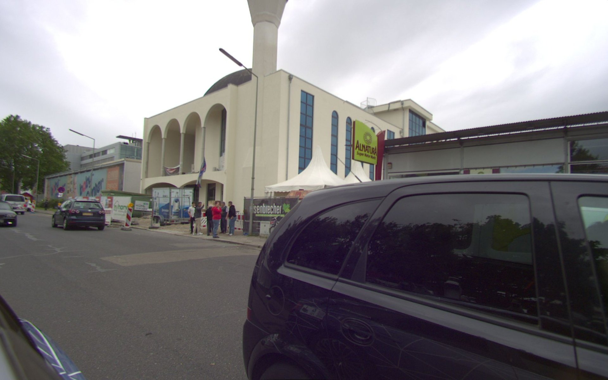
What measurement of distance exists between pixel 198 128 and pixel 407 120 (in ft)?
84.9

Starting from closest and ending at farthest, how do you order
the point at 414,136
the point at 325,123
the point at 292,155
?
the point at 414,136, the point at 292,155, the point at 325,123

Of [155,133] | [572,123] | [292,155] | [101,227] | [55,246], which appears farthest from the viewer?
[155,133]

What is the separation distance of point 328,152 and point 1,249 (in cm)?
2298

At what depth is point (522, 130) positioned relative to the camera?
510 inches

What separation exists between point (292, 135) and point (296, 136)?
19.6 inches

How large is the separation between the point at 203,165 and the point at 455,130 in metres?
23.1

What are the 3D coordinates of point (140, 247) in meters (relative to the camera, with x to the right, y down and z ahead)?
(-5.25, 1.87, 10.45)

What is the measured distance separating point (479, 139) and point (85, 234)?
60.2 feet

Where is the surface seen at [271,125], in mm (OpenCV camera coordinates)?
(-2190, -4776, 24557)

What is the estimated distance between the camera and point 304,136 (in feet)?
85.0

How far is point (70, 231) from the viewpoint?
602 inches

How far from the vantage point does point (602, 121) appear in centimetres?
1148

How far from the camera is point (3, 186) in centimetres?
7988

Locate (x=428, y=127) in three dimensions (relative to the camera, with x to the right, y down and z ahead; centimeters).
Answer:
(2047, -938, 4987)

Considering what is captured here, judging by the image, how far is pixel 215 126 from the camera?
1269 inches

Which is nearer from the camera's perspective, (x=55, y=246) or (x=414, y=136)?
(x=55, y=246)

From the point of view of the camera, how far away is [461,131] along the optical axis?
14505 millimetres

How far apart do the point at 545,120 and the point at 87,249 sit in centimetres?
1668

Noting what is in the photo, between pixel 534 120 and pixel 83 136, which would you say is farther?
pixel 83 136

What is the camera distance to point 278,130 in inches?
946

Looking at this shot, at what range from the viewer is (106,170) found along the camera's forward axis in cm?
4800

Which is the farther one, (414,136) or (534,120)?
(414,136)
